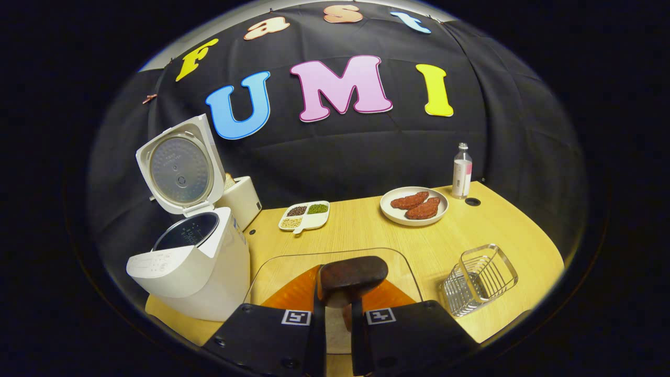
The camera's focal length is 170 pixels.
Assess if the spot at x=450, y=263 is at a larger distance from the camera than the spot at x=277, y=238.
No.
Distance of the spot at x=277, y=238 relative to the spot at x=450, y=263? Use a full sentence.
From the spot at x=450, y=263 to the spot at x=277, y=238 it is 44 cm.
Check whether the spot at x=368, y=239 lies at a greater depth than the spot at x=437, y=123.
No.
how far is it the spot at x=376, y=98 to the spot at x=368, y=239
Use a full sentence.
A string stretched from the spot at x=376, y=98 to the spot at x=368, y=239 would measure 56 cm.
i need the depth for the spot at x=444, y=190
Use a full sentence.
The depth of the spot at x=444, y=190 is 53 cm.
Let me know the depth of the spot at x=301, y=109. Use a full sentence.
The estimated depth of the spot at x=301, y=109 from the camera is 55 cm.
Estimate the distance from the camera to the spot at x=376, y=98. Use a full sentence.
Seen from the camera, the spot at x=376, y=98 lies at a depth of 54 cm.
